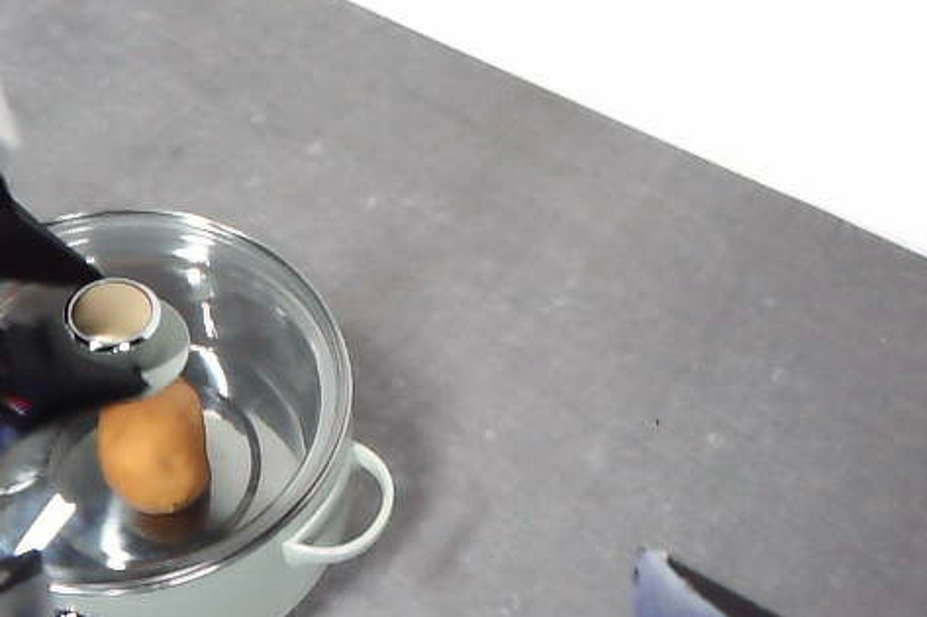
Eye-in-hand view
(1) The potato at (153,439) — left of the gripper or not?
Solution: Yep
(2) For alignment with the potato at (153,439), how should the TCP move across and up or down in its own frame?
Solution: The in-plane displacement from the gripper axis to the potato at (153,439) amounts to 0.11 metres to the left and 0.13 metres down.
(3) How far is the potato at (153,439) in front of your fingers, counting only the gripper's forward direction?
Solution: The axial distance from the jaws to the potato at (153,439) is 0.33 metres.
